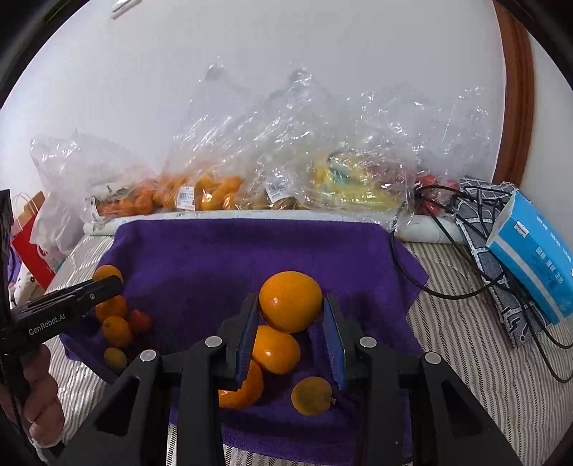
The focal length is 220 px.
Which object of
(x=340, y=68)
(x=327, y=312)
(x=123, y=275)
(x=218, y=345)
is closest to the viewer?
(x=218, y=345)

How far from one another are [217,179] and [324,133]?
18.0cm

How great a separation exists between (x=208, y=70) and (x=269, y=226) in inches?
9.13

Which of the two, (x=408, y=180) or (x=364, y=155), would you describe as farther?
(x=364, y=155)

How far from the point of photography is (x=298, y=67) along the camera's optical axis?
0.269 meters

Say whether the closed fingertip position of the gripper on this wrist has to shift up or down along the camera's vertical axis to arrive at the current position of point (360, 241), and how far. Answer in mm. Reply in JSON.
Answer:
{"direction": "up", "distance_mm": 39}

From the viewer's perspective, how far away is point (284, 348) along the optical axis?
0.448 ft

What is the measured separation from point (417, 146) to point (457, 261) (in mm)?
148

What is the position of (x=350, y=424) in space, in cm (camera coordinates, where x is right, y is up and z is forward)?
(4.0, -12.1, 10.6)

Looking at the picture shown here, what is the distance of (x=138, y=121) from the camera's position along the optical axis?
319 millimetres

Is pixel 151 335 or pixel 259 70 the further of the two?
pixel 259 70

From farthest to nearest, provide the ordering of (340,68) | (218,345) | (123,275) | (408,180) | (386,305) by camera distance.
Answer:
(340,68)
(123,275)
(408,180)
(386,305)
(218,345)

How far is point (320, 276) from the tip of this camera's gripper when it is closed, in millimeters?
89

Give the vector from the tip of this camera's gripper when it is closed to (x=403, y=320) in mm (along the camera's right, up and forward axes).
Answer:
(78, -17, 5)

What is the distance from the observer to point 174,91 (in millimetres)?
289

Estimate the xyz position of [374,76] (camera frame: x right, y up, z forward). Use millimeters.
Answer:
(136, 273, 264)

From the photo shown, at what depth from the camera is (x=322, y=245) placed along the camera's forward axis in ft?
0.753

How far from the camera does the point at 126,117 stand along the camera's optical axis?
31.2cm

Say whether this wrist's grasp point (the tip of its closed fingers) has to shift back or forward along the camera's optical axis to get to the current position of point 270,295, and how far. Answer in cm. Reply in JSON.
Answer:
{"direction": "back", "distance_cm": 2.0}

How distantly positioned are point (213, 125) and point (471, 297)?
418 mm

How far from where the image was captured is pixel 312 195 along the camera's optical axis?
10.15 inches

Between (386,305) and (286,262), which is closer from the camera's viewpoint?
(386,305)

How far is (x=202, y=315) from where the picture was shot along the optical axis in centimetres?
19.0

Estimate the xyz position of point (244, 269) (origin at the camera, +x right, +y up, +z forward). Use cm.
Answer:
(-5.0, -2.7, 23.1)

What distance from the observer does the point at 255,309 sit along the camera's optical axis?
0.338 ft

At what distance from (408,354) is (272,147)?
298mm

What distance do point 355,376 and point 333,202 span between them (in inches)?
8.21
